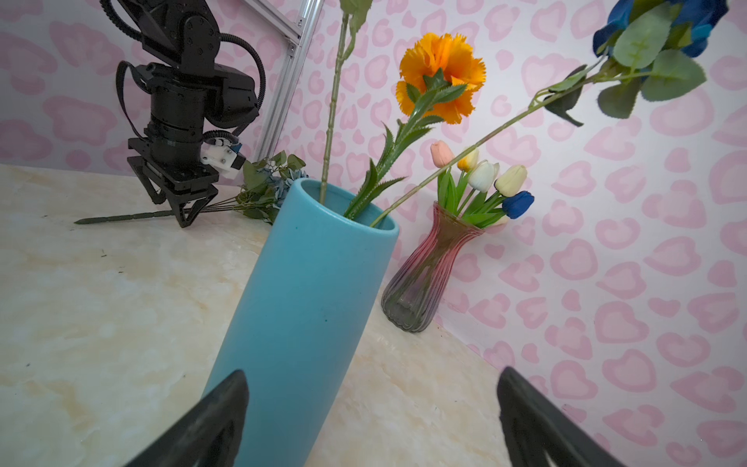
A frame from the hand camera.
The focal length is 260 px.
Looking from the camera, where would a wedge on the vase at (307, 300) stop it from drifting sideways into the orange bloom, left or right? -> right
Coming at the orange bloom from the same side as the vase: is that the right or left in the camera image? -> left
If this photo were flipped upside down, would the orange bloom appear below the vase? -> yes
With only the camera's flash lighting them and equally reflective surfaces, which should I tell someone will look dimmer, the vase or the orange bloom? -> the orange bloom
